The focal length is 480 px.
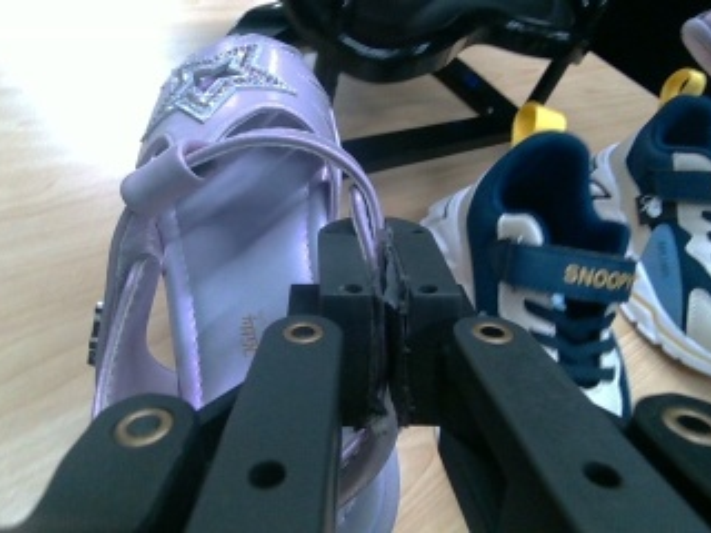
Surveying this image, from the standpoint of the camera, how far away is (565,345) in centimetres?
21.7

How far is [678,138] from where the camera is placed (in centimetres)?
36.1

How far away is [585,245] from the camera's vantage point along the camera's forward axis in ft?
0.868

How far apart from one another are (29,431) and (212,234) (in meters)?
0.140

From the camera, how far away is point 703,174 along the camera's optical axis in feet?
1.025

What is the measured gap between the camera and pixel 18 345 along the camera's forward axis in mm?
215

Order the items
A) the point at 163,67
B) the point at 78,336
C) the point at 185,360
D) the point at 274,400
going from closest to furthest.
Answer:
the point at 274,400 < the point at 185,360 < the point at 78,336 < the point at 163,67

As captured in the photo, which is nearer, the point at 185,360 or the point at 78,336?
the point at 185,360

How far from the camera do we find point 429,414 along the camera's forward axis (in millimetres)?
88

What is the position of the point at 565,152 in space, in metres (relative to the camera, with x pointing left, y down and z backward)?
(-0.112, -0.061, -0.261)

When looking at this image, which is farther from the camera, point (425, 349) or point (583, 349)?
point (583, 349)

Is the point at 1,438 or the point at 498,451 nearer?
the point at 498,451

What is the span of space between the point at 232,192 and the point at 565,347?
0.164 metres

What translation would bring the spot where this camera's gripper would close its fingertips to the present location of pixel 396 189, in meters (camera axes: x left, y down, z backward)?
(-0.029, -0.053, -0.254)

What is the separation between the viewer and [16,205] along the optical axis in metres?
0.262

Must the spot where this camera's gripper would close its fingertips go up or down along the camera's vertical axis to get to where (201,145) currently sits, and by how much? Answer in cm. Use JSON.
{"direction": "up", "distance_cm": 2.3}

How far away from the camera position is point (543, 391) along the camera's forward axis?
65 millimetres

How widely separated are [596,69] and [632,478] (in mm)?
711

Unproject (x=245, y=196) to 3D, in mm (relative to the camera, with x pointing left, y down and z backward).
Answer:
(30, -19, -131)

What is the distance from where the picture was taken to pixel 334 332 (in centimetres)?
7.7

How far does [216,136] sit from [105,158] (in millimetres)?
227

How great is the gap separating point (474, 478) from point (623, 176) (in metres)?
0.368

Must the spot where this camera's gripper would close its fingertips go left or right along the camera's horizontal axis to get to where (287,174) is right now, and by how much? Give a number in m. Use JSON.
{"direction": "left", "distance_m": 0.020}

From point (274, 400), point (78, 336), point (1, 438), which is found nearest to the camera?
point (274, 400)

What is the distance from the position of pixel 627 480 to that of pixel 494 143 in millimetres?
421

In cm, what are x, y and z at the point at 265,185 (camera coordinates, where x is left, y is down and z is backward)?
(2.5, -2.2, -13.3)

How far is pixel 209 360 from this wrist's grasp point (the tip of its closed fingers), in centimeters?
4.6
